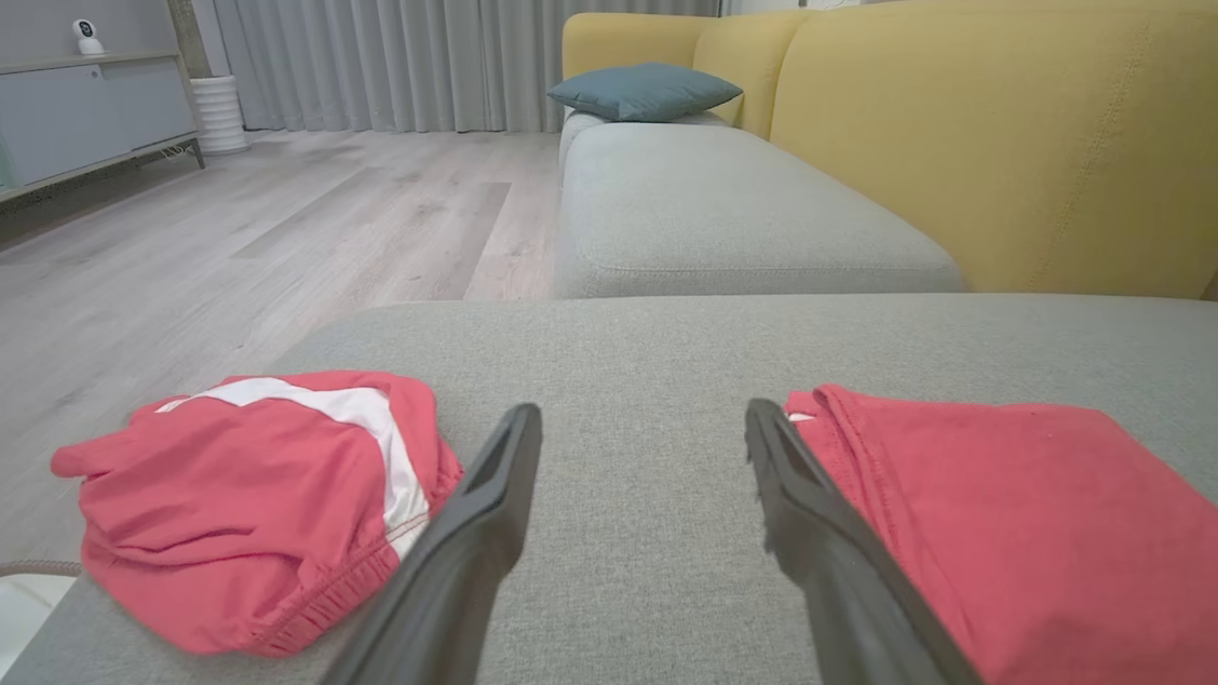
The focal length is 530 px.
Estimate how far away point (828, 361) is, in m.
0.39
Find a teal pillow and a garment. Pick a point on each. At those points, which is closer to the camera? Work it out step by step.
Teal pillow: at (652, 91), depth ≈ 161.9 cm
Garment: at (264, 491), depth ≈ 25.9 cm
Compare the depths: 25.9 < 161.9
Closer to the camera: garment
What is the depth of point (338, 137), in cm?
316.8
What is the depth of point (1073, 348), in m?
0.41
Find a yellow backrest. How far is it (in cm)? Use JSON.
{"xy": [1059, 123], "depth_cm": 62.2}
